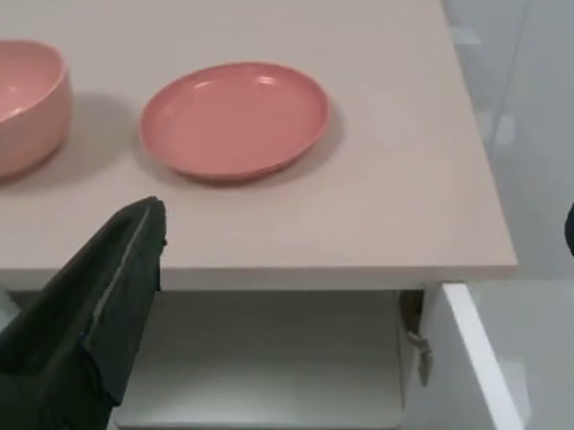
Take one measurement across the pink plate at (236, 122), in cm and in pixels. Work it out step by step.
Actual size ≈ 16.7 cm
Edges: (141, 122), (329, 122)
Apparent size = 329 − 141 = 188 px
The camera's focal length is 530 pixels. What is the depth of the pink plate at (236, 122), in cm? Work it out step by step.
Depth = focal length × actual size / apparent size = 530 × 16.7 / 188 = 47.1 cm
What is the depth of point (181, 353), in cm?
74.3
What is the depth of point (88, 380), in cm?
8.5
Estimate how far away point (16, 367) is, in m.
0.079
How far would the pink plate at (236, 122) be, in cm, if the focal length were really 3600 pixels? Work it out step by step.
Depth = focal length × actual size / apparent size = 3600 × 16.7 / 188 = 319.8 cm
